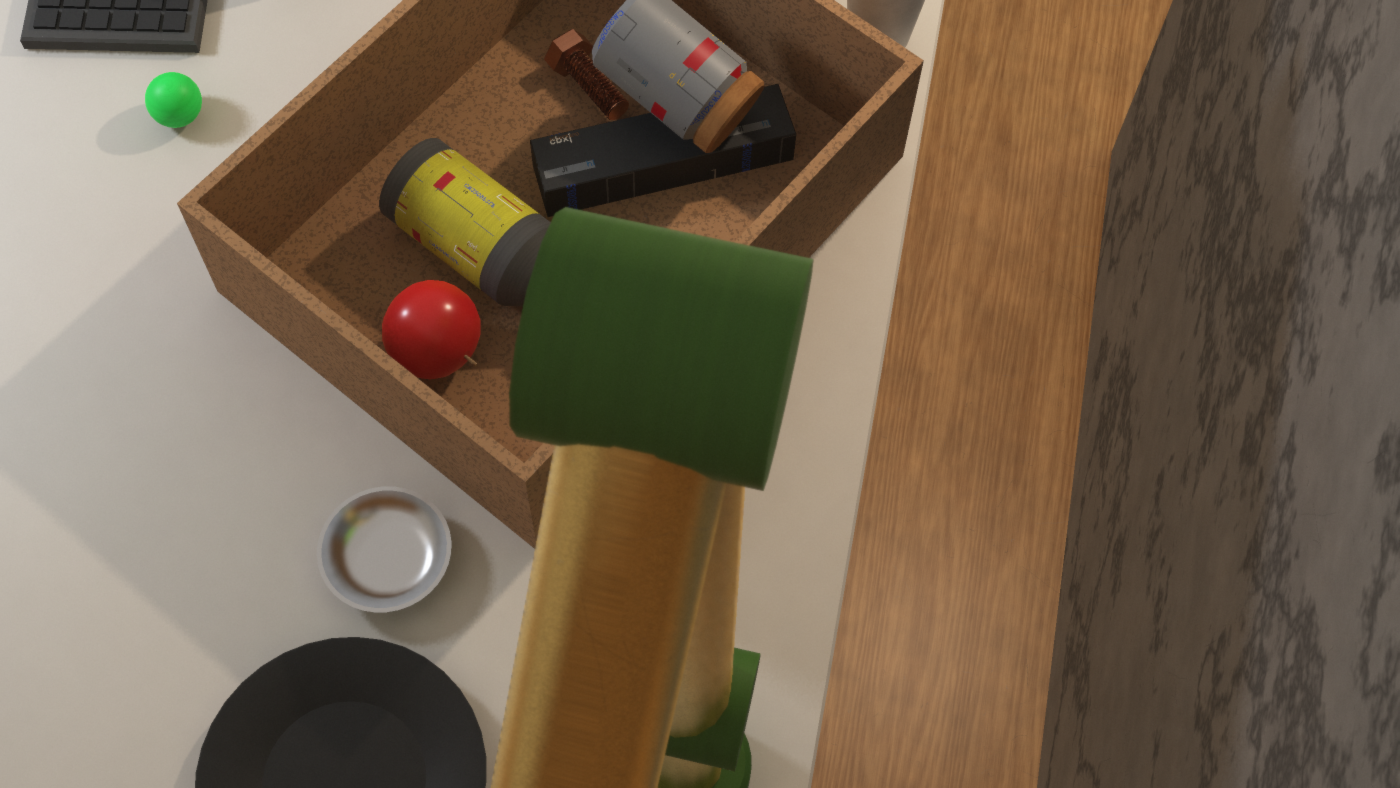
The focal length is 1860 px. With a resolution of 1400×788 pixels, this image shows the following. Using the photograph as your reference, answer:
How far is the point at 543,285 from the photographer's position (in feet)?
1.59

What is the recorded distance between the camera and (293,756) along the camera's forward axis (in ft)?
3.80

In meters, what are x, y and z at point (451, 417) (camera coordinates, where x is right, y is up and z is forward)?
(-0.151, -0.014, 1.131)

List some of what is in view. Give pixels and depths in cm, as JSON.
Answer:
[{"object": "box", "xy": [654, 156], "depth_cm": 130.8}, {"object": "ball", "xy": [173, 99], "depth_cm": 132.4}]

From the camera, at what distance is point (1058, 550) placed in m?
2.23

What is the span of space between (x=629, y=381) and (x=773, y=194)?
869mm

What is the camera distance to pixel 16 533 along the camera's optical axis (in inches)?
48.09

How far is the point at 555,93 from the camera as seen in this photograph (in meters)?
1.37

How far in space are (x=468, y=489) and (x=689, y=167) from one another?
0.28 meters

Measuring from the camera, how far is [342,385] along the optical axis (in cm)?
125.2

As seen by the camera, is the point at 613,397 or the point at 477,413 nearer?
the point at 613,397

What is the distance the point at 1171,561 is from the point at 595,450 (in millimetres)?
1177

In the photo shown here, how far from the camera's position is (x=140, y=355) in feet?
4.19

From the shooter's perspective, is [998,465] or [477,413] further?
[998,465]

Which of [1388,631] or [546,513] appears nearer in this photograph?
[546,513]

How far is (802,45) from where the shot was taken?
1.32 m

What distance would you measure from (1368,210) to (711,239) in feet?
2.61

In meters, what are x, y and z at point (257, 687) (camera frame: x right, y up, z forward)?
(-0.278, -0.184, 1.166)
